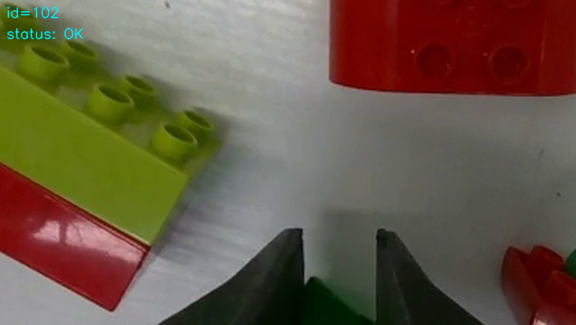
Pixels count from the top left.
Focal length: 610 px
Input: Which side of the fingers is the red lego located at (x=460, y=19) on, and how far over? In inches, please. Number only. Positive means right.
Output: 1.1
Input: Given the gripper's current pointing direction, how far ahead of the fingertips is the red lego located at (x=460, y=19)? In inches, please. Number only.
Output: 1.1
